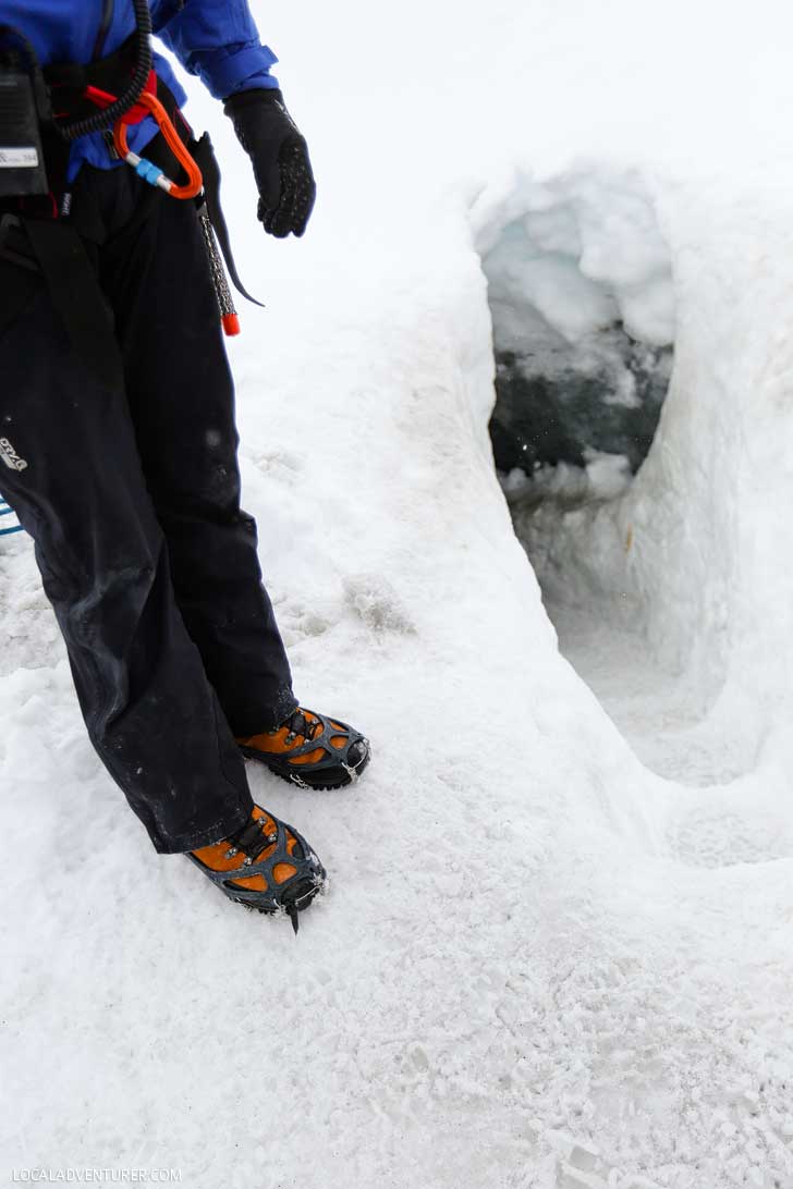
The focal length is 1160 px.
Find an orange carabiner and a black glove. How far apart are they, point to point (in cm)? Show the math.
Orange carabiner: pixel (171, 145), depth ≈ 125.1 cm
Black glove: pixel (275, 159), depth ≈ 146.5 cm
Difference across the image ≈ 11.0 cm
Depth difference = 146.5 - 125.1 = 21.4 cm
Total distance = √(difference across the image² + depth difference²) = √(11.0² + 21.4²) = 24.1 cm
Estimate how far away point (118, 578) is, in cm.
127.6
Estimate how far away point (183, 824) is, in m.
1.382
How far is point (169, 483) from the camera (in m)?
1.407
